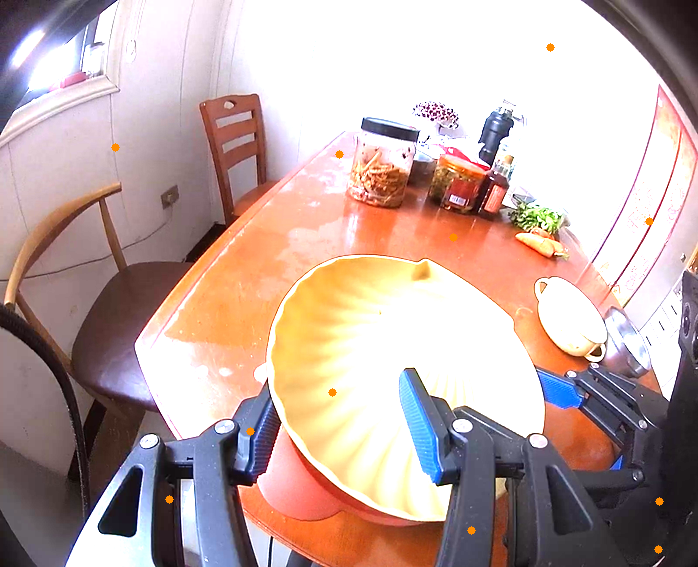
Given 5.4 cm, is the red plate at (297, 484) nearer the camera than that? no
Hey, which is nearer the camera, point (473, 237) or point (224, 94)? point (473, 237)
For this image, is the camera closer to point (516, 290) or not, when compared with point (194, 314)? no
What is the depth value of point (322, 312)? 14.4 cm
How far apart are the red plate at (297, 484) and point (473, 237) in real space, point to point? 43.8 cm
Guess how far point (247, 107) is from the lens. 88.6 cm
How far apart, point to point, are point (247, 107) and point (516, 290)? 122.8 cm
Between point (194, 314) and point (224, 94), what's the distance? 134.0 cm
